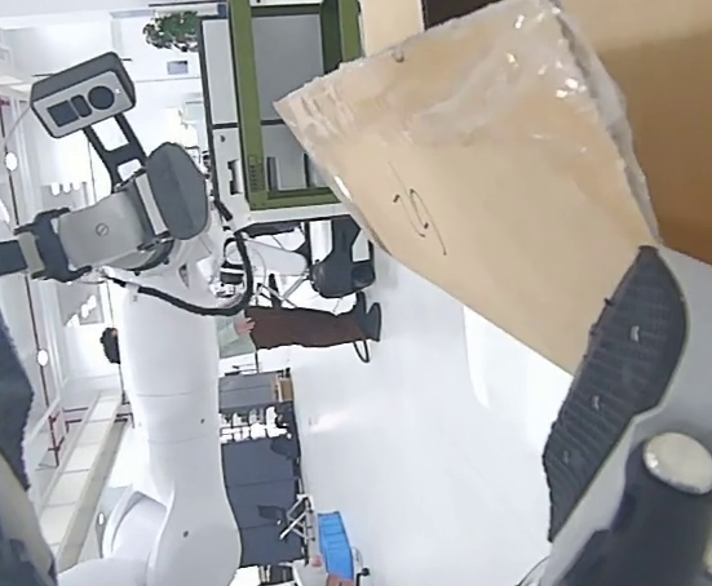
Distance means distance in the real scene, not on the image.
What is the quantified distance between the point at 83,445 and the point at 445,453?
541.3 cm

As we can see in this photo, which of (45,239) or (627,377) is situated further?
(45,239)

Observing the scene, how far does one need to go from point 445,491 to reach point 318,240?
4.692ft

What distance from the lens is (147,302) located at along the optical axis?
19.27 inches

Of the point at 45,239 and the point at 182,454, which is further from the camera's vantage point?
the point at 182,454

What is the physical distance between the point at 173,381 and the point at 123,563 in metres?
0.177

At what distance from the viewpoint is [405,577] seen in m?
3.346

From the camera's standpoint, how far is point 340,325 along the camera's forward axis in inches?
135.90

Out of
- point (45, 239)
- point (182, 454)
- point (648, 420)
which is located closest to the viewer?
point (648, 420)

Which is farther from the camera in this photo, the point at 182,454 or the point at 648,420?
the point at 182,454

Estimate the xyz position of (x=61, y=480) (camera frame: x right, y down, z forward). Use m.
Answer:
(-3.156, 2.010, 6.456)

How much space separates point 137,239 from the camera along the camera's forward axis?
39.1 centimetres

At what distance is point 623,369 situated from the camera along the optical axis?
0.309 feet

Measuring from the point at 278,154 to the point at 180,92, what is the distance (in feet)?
15.753

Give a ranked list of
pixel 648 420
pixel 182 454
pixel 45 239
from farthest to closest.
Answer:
1. pixel 182 454
2. pixel 45 239
3. pixel 648 420

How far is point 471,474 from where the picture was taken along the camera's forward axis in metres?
2.397

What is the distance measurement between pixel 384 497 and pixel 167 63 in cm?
479.1

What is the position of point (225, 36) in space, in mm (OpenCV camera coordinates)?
(-405, -782, 1818)

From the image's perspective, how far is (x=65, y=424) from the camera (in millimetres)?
6964

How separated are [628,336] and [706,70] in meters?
0.065

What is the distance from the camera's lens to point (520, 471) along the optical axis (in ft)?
6.638

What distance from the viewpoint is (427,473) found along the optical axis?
2.877 meters

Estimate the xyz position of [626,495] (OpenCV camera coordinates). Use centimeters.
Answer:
(3.2, 2.4, 7.5)
